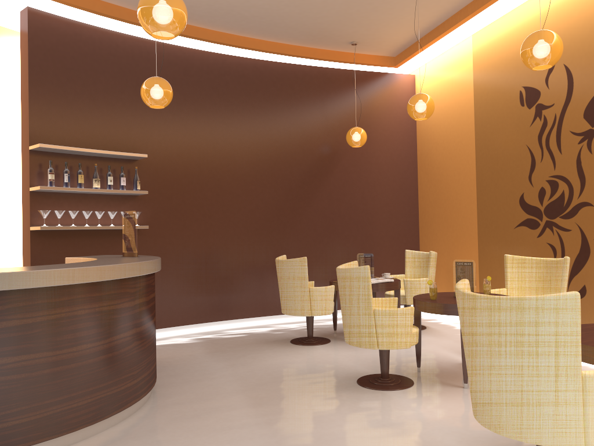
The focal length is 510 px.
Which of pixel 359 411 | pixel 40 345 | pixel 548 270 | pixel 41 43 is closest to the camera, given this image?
pixel 40 345

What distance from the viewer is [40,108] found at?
18.5ft

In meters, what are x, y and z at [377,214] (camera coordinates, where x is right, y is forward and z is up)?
(1.27, 8.07, 0.13)

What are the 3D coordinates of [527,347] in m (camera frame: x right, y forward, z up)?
(0.98, 2.19, -0.53)

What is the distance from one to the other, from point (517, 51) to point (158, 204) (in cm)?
475

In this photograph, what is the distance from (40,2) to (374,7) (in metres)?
3.81

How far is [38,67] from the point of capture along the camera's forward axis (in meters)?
5.64

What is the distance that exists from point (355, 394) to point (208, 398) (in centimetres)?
116

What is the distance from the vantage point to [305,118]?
7.70m

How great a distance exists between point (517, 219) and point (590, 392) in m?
4.24

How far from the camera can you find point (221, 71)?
715cm

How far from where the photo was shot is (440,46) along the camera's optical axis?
730 centimetres

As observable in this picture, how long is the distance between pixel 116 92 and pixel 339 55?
3.32 m

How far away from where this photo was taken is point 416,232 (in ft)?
27.1

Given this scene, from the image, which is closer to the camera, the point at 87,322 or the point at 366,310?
the point at 87,322

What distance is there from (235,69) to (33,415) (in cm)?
543

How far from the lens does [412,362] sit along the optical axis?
16.5ft

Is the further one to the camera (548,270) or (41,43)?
(41,43)

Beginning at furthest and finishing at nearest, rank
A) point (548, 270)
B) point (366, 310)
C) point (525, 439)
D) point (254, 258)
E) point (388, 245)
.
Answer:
point (388, 245) > point (254, 258) > point (548, 270) > point (366, 310) > point (525, 439)

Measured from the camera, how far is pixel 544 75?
18.5ft

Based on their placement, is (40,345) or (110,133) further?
(110,133)

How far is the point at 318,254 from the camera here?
25.3 ft

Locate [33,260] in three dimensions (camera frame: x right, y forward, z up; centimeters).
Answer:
(-284, 555, -40)
